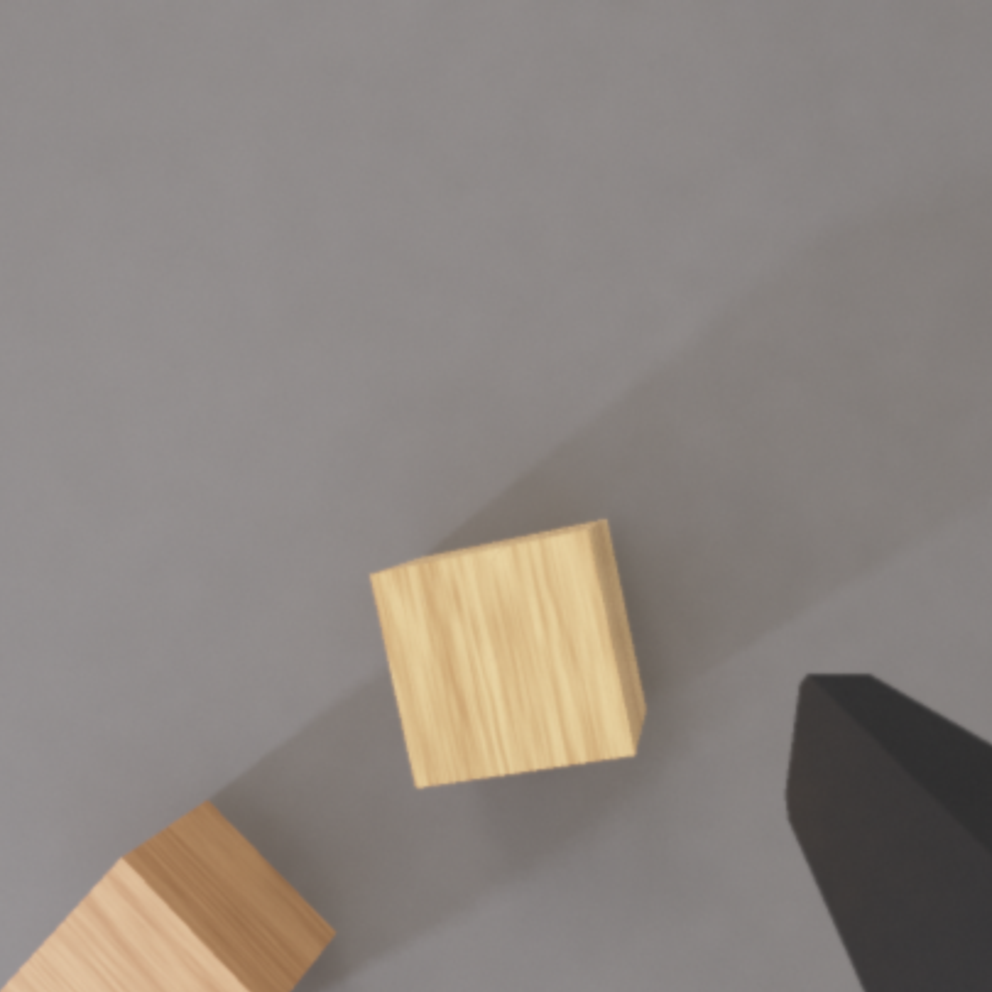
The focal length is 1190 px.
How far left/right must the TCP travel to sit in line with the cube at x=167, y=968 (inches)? The left-right offset of the cube at x=167, y=968 with respect to the end effector is 1.5 in left.
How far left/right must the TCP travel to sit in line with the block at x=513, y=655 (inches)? The left-right offset of the block at x=513, y=655 with respect to the end effector is 0.9 in right.
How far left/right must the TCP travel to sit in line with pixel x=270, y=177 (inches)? The left-right offset of pixel x=270, y=177 with respect to the end effector is 0.8 in left.
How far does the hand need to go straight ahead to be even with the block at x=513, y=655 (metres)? The fingertips would draw level with the block at x=513, y=655 after a forward move of 0.065 m.
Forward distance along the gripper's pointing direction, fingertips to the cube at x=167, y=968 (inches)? Only counting the approach direction, the cube at x=167, y=968 is forward of the fingertip plane by 2.4 in.
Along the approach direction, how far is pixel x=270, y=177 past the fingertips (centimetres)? Along where the gripper points, the separation between its tips and pixel x=270, y=177 is 13.8 cm.
